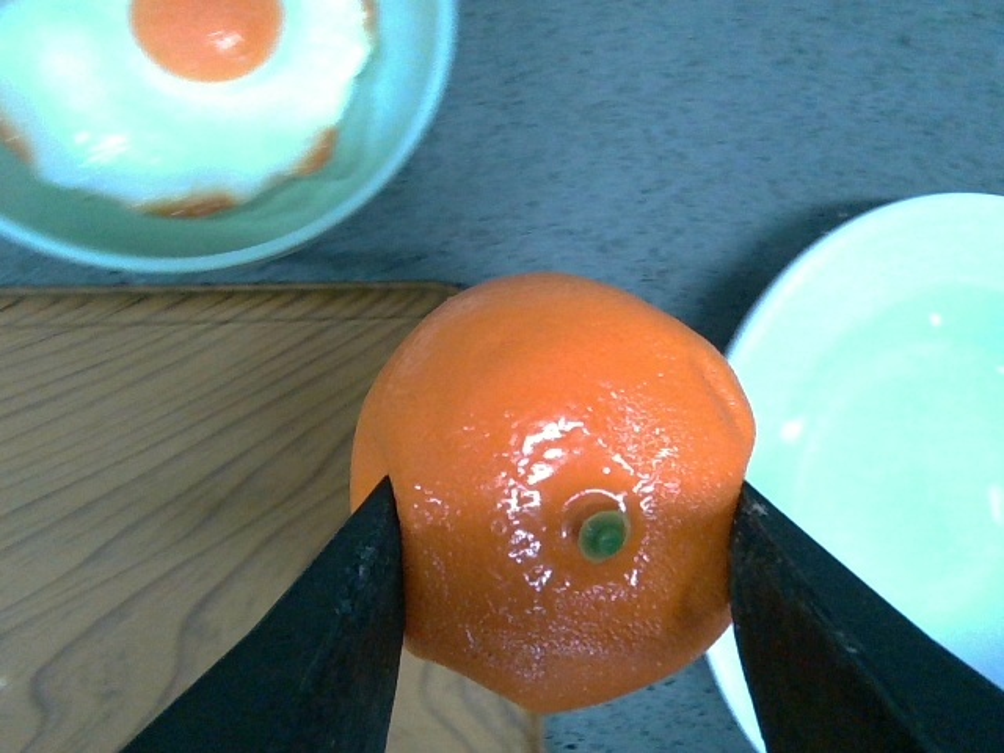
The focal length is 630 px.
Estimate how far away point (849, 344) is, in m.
0.212
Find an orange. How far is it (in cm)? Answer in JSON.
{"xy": [559, 435], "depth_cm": 8.8}
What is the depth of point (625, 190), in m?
0.224
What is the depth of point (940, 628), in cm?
22.7
